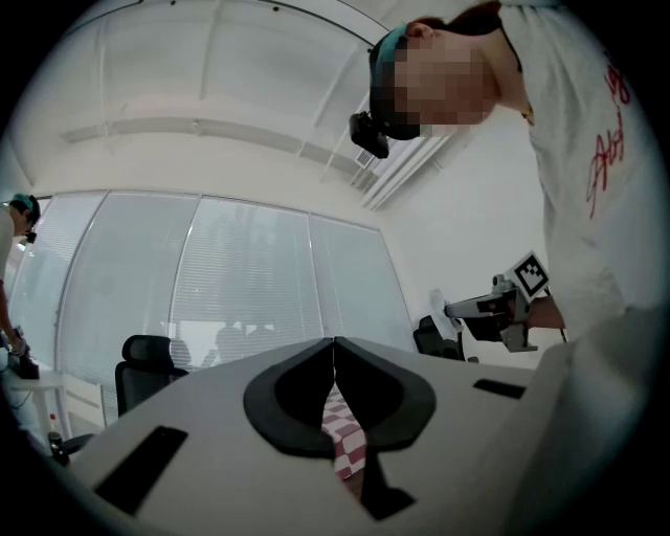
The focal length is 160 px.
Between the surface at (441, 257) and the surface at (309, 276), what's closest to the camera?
The surface at (309, 276).

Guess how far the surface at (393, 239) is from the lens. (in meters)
~2.28 meters.

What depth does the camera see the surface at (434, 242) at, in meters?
~1.71 meters.

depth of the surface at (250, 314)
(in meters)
~1.01 meters.

